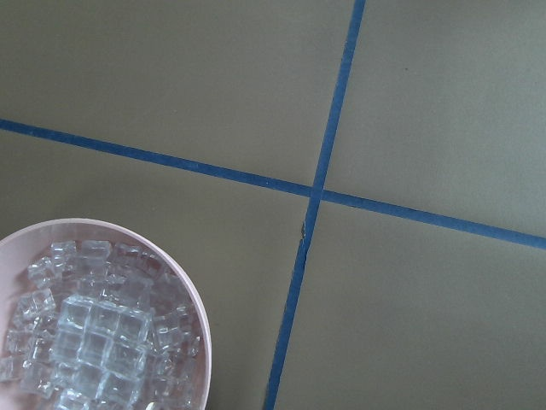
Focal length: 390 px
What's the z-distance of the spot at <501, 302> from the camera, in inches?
13.9
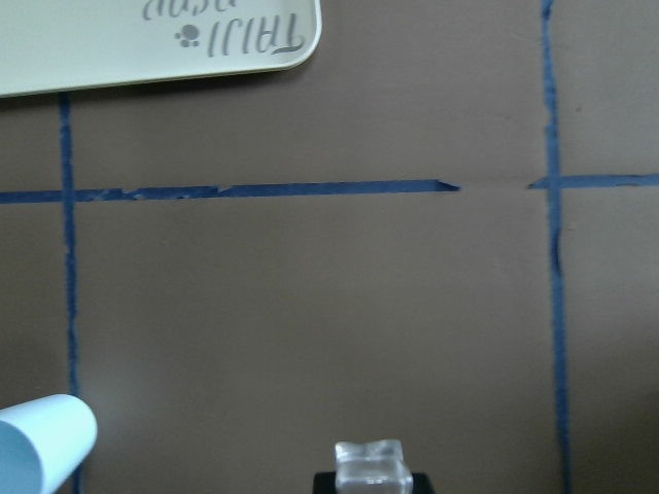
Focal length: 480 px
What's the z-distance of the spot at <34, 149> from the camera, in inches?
15.7
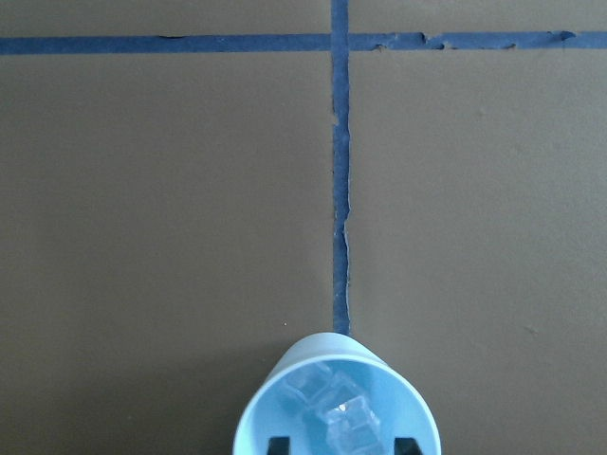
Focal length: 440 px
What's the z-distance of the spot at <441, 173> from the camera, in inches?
9.7
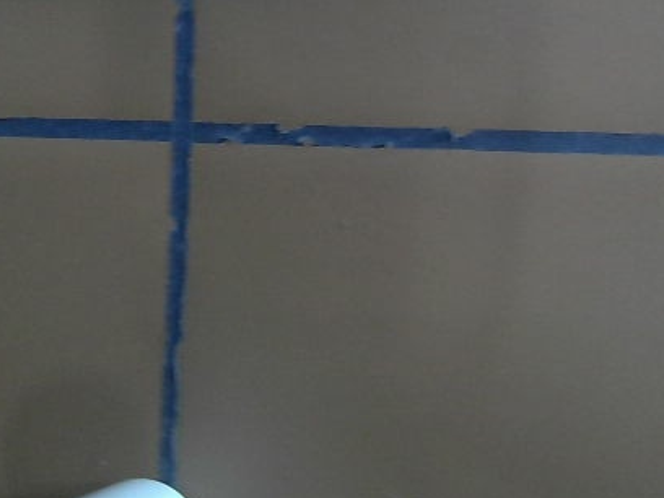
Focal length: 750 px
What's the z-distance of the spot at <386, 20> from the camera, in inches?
13.5
